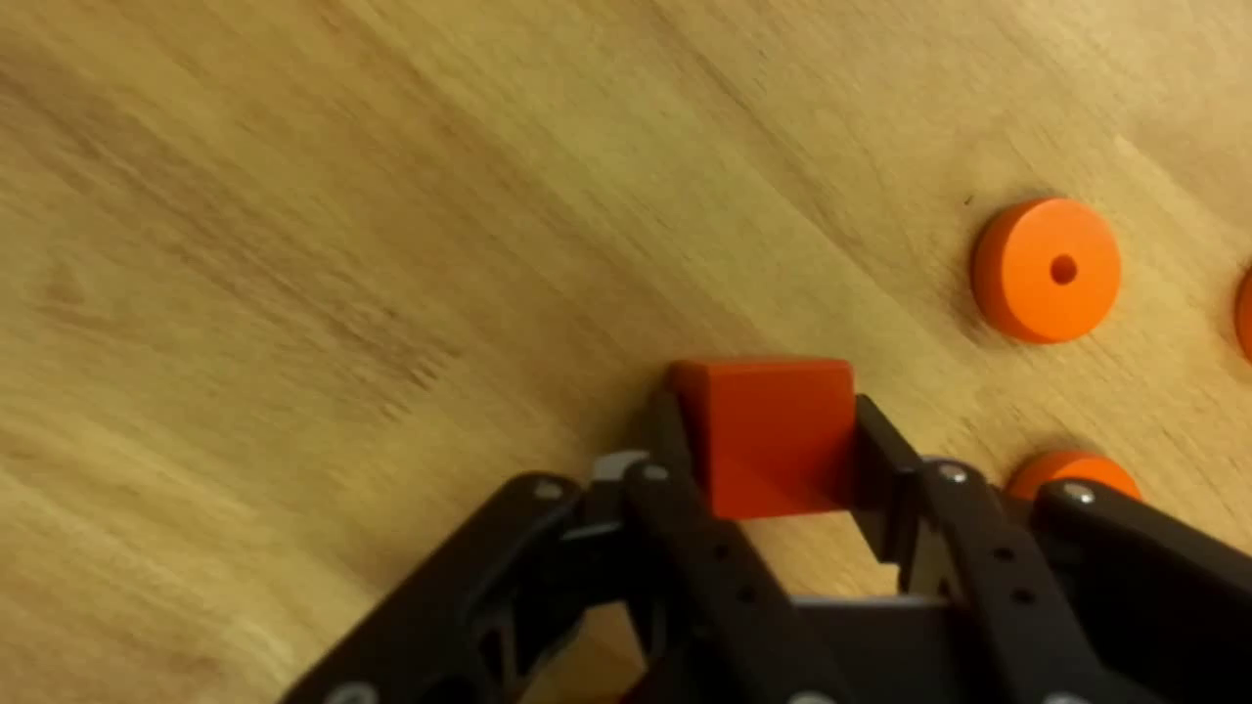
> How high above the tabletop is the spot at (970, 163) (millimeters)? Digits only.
0
